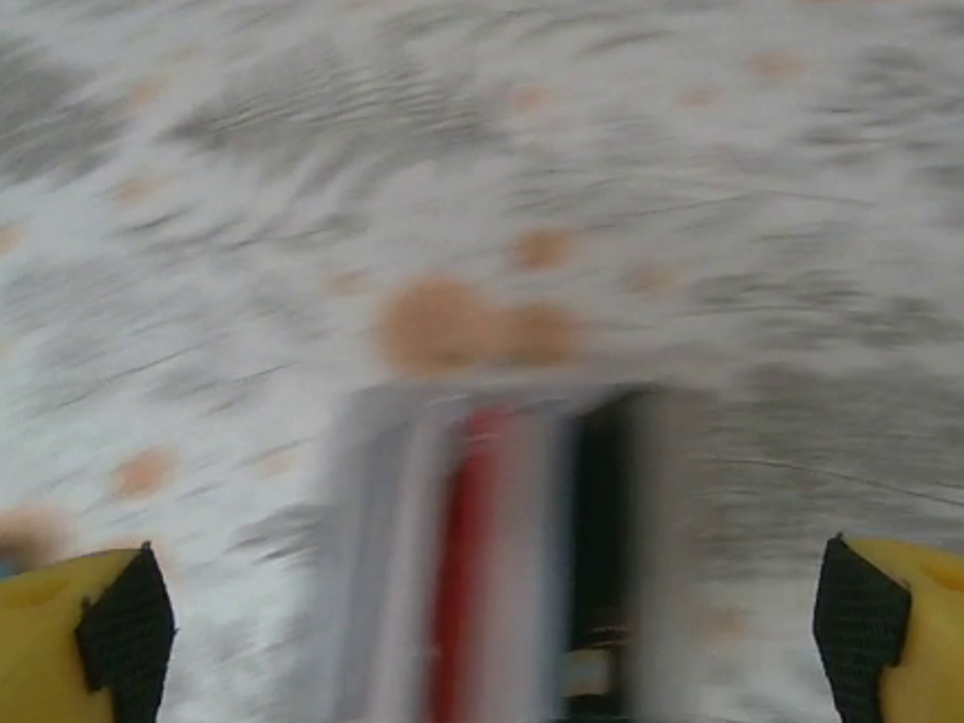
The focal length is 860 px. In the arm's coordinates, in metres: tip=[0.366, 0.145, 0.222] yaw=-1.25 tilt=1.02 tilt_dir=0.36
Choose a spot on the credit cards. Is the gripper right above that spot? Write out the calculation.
Credit cards: pixel (475, 578)
Spot straight below the gripper: (526, 713)
Gap right in the image: about -0.013 m
Gap up in the image: about 0.034 m
Image right, in the arm's axes = (cos(yaw), sin(yaw)) = (cos(-1.25), sin(-1.25)) = (0.315, -0.949)
Image up, in the arm's axes = (-sin(yaw), cos(yaw)) = (0.949, 0.315)
Move = gap right * image right + gap up * image up = -0.013 * (0.315, -0.949) + 0.034 * (0.949, 0.315) = (0.028, 0.023) m
New position = tip + move = (0.366, 0.145) + (0.028, 0.023) = (0.394, 0.168) m
Length of the move = sqrt(0.028^2 + 0.023^2) = 0.036 m
Lined up (within 0.02 m)? 0.036 >= 0.02, so no
